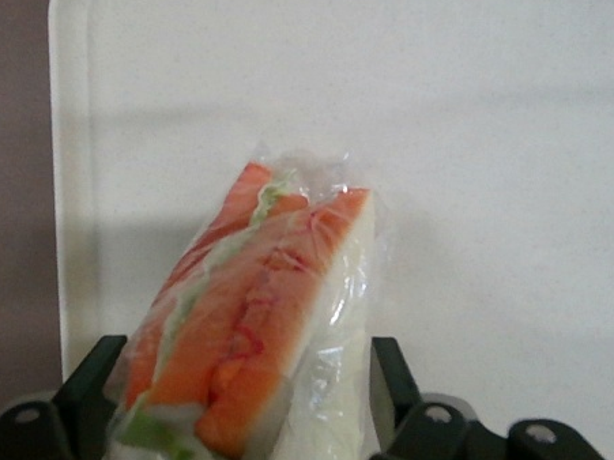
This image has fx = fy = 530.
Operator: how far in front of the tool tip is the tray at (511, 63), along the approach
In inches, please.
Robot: Still 2.0 in.
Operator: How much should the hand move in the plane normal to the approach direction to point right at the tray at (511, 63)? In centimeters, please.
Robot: Go 9.5 cm right and 9.1 cm up.
